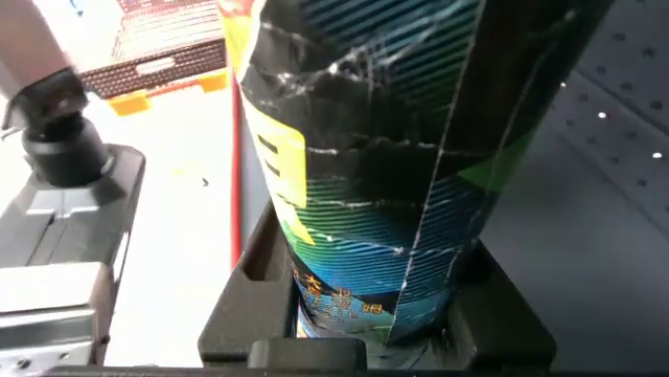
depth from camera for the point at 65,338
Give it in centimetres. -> Approximately 34.9 centimetres.
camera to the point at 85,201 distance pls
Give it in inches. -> Maybe 16.9 inches.
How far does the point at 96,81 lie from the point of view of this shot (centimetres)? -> Roughly 64.5 centimetres.
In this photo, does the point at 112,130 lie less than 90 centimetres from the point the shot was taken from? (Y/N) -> Y.
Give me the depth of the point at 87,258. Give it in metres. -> The camera is 0.389 metres from the point at 87,258.
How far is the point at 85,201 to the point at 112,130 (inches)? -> Roughly 11.9 inches in a straight line.
